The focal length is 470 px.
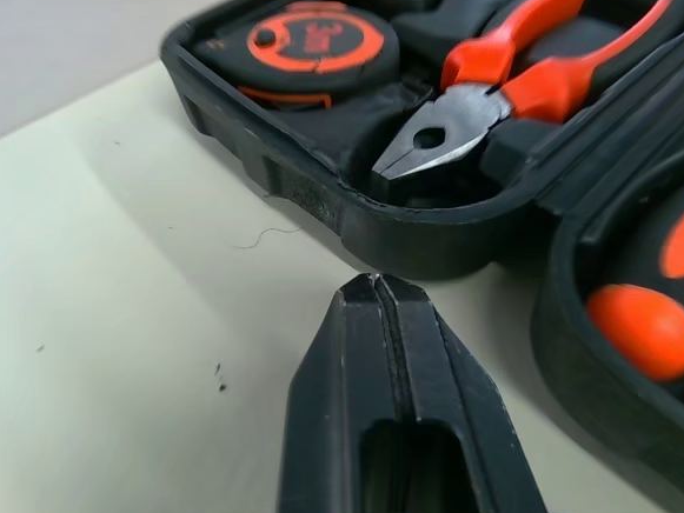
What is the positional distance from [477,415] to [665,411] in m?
0.037

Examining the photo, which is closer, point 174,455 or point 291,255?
point 174,455

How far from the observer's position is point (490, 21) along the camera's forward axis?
16.6 cm

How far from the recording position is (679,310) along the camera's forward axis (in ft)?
0.292

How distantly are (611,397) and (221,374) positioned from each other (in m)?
0.080

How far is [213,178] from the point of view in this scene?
5.82 inches

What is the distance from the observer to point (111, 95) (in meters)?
0.172

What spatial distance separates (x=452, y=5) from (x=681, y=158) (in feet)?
0.331

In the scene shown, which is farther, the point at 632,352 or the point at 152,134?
the point at 152,134

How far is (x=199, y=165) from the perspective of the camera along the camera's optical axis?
0.495ft

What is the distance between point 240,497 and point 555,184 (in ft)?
0.315

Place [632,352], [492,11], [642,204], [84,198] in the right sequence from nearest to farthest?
[632,352] < [642,204] < [84,198] < [492,11]

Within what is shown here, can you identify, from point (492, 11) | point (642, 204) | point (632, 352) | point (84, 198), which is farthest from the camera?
point (492, 11)

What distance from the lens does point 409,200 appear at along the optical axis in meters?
0.123

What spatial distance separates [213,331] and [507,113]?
0.100m

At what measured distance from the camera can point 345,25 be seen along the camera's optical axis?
0.165 metres

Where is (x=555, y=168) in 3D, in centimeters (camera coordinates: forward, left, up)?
(10.9, -4.9, 2.0)

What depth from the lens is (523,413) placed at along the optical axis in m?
0.100

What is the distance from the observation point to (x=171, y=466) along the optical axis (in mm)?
96

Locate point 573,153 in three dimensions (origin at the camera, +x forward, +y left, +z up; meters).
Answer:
(0.112, -0.056, 0.025)

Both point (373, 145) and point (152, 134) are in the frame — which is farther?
point (152, 134)

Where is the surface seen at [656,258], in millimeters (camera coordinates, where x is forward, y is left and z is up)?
(98, -66, 0)

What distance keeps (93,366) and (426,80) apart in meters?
0.135
